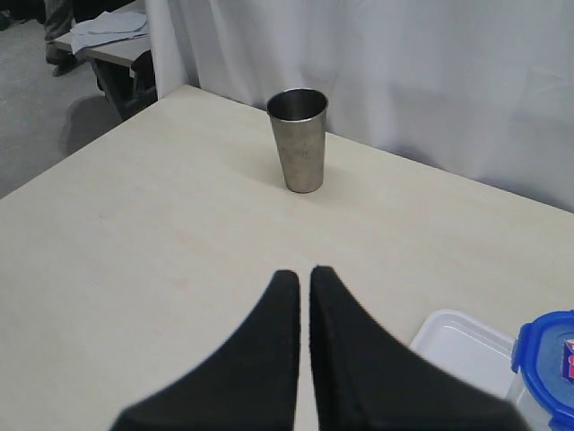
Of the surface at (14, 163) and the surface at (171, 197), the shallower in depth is the surface at (171, 197).
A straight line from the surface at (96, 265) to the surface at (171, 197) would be 16.1 cm long.
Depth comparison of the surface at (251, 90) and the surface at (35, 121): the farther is the surface at (35, 121).
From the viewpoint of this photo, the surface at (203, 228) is 67.9 cm away.
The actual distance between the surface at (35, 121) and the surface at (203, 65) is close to 204.2 cm.
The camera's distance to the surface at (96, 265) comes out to 64.5 cm.
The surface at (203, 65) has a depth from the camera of 95.1 cm.
